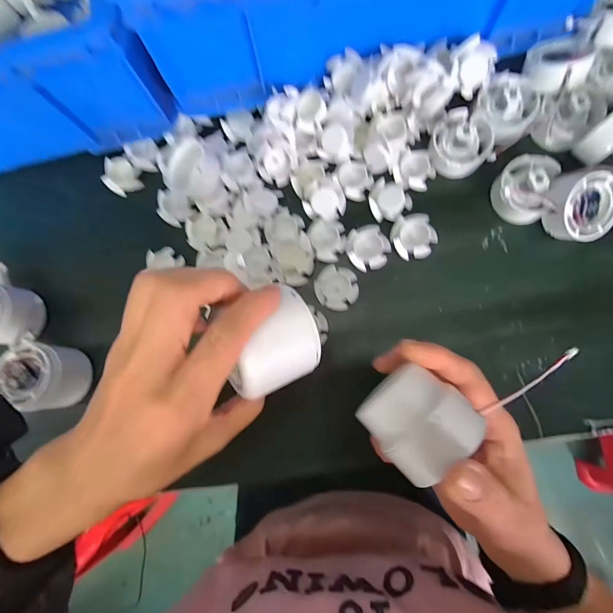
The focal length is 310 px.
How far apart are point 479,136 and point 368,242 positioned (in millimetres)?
151

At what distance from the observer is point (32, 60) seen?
0.26 meters

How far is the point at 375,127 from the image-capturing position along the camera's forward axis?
1.037ft

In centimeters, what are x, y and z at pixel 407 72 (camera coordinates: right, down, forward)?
(9.3, -21.8, 29.6)

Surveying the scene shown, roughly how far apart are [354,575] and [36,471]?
0.23 metres

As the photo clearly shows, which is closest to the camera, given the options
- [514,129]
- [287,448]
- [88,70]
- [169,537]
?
[88,70]

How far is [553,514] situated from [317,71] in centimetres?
135.7

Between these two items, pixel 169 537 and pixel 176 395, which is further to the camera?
pixel 169 537

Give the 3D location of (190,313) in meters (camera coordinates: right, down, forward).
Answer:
(-0.053, 0.003, 0.143)

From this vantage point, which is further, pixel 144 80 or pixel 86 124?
pixel 86 124

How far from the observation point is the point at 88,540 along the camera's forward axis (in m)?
0.63

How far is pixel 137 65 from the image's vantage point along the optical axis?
27.6 cm

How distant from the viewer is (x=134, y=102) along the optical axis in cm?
31.1

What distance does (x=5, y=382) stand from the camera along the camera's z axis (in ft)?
0.92

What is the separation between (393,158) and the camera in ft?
1.00

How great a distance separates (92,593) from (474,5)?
135.0cm

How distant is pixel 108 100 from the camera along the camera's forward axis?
0.993 feet

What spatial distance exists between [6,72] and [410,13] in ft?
1.12

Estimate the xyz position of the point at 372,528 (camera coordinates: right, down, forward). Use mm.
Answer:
(75, 255, 357)

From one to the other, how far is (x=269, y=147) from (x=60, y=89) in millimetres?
190

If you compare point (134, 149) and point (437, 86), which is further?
point (134, 149)

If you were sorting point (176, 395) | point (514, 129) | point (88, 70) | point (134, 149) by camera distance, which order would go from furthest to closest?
1. point (134, 149)
2. point (514, 129)
3. point (88, 70)
4. point (176, 395)

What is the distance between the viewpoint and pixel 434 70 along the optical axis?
0.29 meters
